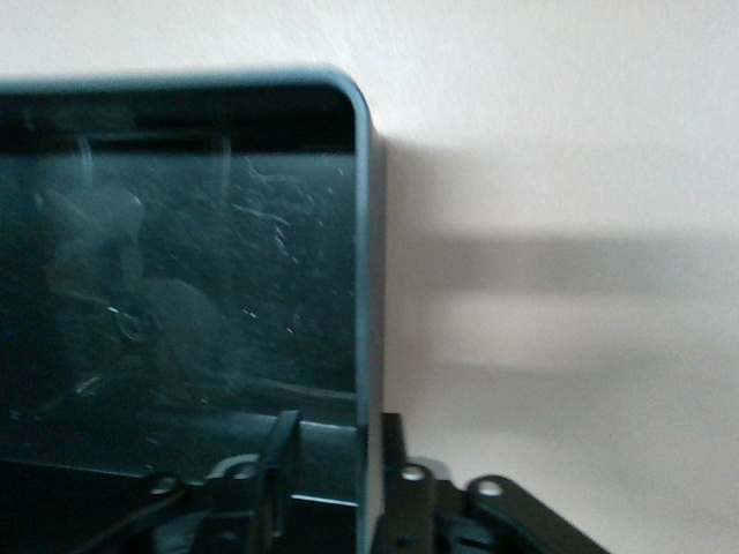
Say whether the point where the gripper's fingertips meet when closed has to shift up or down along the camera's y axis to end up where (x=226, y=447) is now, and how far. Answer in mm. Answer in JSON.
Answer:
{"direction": "down", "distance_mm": 39}

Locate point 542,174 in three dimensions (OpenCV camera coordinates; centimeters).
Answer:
(8.0, -4.9, 21.0)

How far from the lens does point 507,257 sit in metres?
0.222

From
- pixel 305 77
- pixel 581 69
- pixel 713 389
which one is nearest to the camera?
pixel 305 77

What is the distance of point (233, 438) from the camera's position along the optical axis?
258mm

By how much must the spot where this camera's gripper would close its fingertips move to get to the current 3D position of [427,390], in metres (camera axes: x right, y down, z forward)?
(0.041, 0.002, 0.081)

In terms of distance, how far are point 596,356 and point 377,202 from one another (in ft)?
0.491

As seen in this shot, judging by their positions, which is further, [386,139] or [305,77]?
[386,139]

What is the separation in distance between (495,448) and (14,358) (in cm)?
29.5

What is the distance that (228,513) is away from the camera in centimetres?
9.8

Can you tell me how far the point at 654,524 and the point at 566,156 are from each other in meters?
0.202

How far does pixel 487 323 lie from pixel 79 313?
23.4cm

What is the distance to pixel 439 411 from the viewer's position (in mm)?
247

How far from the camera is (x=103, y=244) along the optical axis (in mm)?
249

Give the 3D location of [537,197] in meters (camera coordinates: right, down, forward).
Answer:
(0.079, -0.039, 0.213)

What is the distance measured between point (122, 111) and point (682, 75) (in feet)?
0.772

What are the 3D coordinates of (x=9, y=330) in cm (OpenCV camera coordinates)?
(-22.2, 3.2, 27.0)

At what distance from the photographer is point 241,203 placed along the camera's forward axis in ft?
0.757

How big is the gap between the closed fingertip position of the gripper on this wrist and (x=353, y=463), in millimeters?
91

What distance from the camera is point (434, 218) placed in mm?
223

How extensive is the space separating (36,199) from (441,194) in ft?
0.742

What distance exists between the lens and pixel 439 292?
232 millimetres

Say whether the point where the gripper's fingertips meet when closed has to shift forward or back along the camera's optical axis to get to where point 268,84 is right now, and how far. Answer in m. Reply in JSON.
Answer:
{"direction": "back", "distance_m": 0.036}

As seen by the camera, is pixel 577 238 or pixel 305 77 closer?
pixel 305 77

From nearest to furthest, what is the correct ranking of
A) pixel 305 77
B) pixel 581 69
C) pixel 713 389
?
pixel 305 77 < pixel 581 69 < pixel 713 389

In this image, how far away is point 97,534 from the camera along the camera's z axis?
94mm
